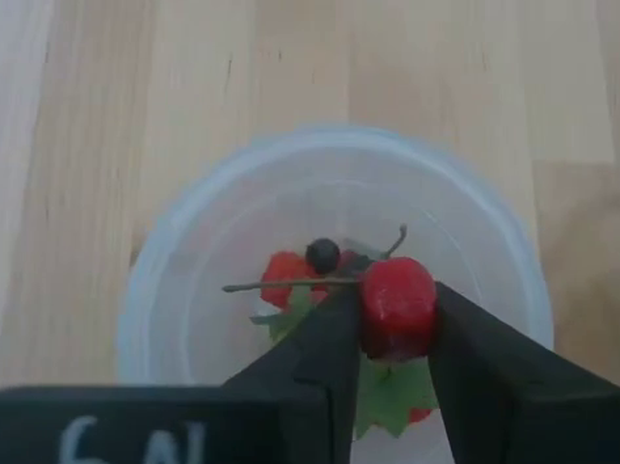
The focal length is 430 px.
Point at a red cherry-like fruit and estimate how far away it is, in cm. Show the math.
Position in the image: (395, 308)
Edges: (397, 258), (402, 359)
Apparent size = √((402 - 397)² + (359 - 258)²) = 101 px
True size ≈ 2.1 cm
Distance = focal length · true size / apparent size = 430 · 2.1 / 101 = 8.9 cm
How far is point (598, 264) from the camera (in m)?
0.206
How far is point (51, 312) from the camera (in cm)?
17.1
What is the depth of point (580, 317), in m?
0.199
